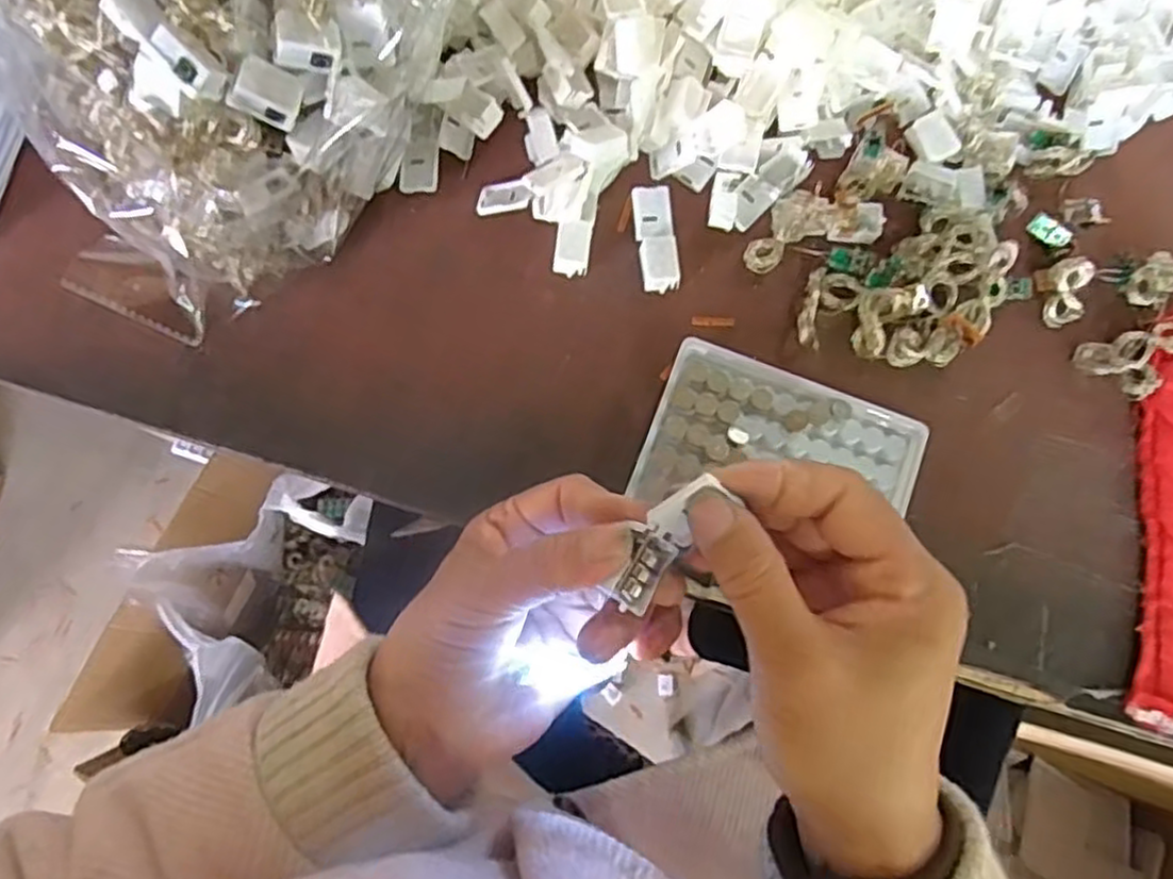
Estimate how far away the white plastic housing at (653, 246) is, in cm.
40.0
